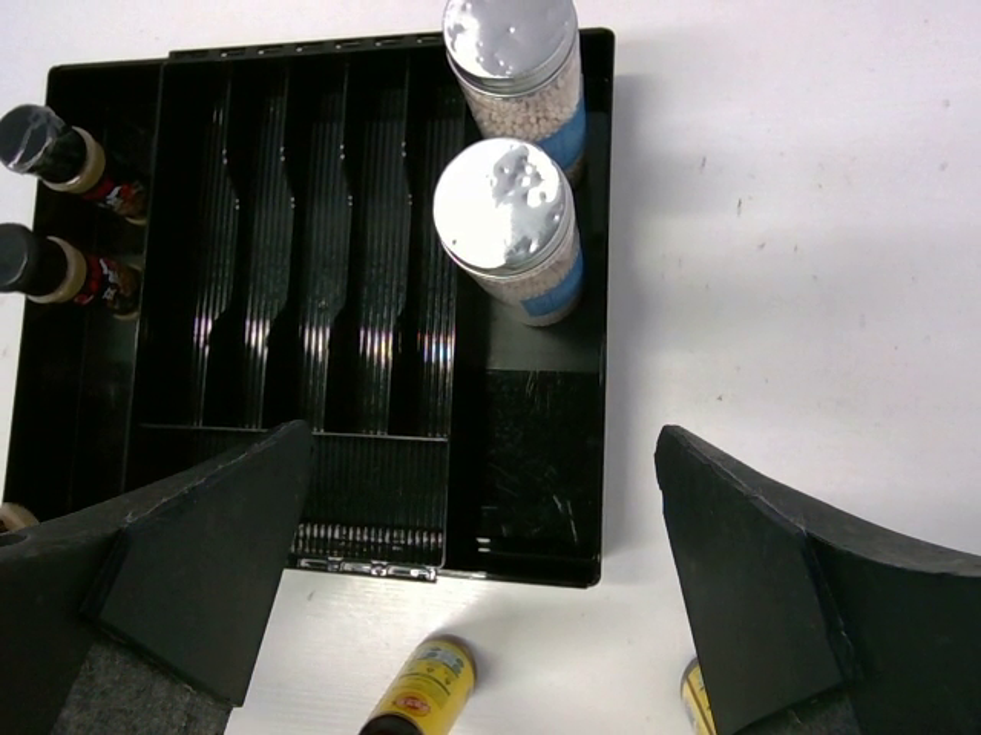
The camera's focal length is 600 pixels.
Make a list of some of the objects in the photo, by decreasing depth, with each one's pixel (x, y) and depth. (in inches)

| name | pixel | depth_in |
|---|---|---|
| black plastic tray | [292, 258] | 16.2 |
| small black-capped bottle | [43, 268] | 13.6 |
| small black-capped bottle | [34, 140] | 13.3 |
| yellow bottle | [431, 691] | 12.4 |
| clear jar with silver lid | [517, 63] | 10.0 |
| clear jar with silver lid | [505, 210] | 9.6 |

